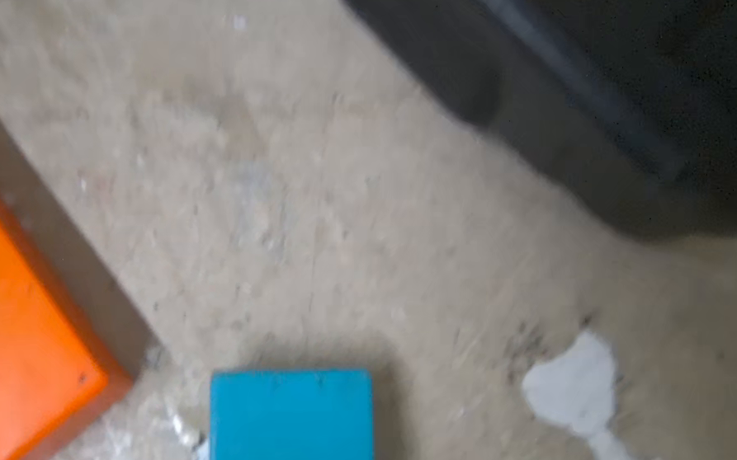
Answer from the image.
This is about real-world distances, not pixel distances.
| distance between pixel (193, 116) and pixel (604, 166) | 8 cm |
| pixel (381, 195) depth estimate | 13 cm |
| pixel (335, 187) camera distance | 13 cm |
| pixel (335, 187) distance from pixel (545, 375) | 6 cm |
